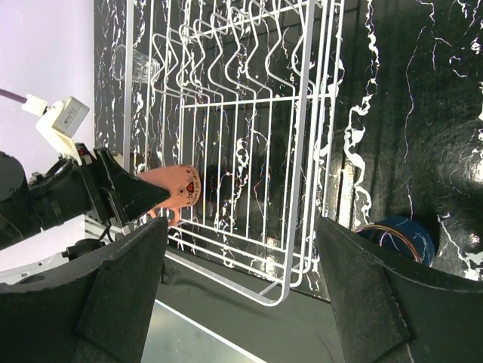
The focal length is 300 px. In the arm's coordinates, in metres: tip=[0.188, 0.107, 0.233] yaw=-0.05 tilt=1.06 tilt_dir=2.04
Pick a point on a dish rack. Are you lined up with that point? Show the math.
Dish rack: pixel (245, 86)
Spot straight below the gripper: (381, 200)
Offset right in the image ≈ -0.187 m
Offset up in the image ≈ 0.161 m
Image right, in the arm's axes = (cos(yaw), sin(yaw)) = (cos(-0.05), sin(-0.05)) = (0.999, -0.050)
Image up, in the arm's axes = (-sin(yaw), cos(yaw)) = (0.050, 0.999)
Move = offset right × image right + offset up × image up = -0.187 × (0.999, -0.050) + 0.161 × (0.050, 0.999) = (-0.179, 0.170) m
Target = tip + move = (0.188, 0.107) + (-0.179, 0.170) = (0.009, 0.277) m
Length of the move = √((-0.179)² + 0.170²) = 0.247 m
Lined up (within 0.02 m)? 0.247 ≥ 0.02, so no
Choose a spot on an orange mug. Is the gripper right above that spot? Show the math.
Orange mug: pixel (179, 179)
Spot straight below the gripper: (381, 200)
Offset right in the image ≈ -0.255 m
Offset up in the image ≈ 0.024 m
Image right, in the arm's axes = (cos(yaw), sin(yaw)) = (cos(-0.05), sin(-0.05)) = (0.999, -0.050)
Image up, in the arm's axes = (-sin(yaw), cos(yaw)) = (0.050, 0.999)
Move = offset right × image right + offset up × image up = -0.255 × (0.999, -0.050) + 0.024 × (0.050, 0.999) = (-0.254, 0.037) m
Target = tip + move = (0.188, 0.107) + (-0.254, 0.037) = (-0.066, 0.144) m
Length of the move = √((-0.254)² + 0.037²) = 0.257 m
Lined up (within 0.02 m)? 0.257 ≥ 0.02, so no
